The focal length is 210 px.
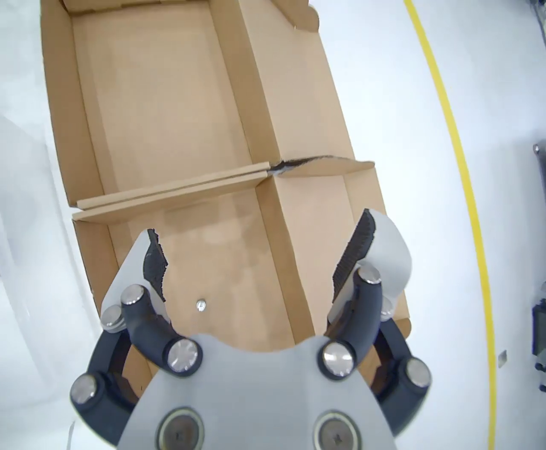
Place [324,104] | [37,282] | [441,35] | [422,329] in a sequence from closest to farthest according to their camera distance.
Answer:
1. [37,282]
2. [324,104]
3. [422,329]
4. [441,35]

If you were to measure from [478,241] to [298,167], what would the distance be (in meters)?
1.845

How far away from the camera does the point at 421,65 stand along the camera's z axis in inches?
50.54

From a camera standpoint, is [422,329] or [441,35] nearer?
[422,329]

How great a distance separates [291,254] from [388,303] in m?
0.176

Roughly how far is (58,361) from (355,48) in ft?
5.633

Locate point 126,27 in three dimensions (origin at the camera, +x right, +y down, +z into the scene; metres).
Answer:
(-0.193, -0.266, 0.272)

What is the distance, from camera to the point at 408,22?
127.9cm

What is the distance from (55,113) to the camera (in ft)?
0.661

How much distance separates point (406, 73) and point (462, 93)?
1.755ft

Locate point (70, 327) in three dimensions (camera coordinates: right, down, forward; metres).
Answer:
(-0.241, 0.142, 0.245)

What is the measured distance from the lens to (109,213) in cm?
21.4

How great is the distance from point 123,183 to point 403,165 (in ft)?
4.719

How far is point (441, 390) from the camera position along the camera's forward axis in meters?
1.260

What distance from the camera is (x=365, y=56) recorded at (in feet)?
3.905

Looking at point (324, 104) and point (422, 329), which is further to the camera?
point (422, 329)

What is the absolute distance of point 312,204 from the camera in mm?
291

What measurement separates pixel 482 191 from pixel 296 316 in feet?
6.202

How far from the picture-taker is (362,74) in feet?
3.872

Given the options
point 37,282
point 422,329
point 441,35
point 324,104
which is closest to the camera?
point 37,282

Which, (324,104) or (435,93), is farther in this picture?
(435,93)

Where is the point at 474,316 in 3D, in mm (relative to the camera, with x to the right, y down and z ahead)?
(1510, 720, 1323)

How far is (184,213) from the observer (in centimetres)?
28.1
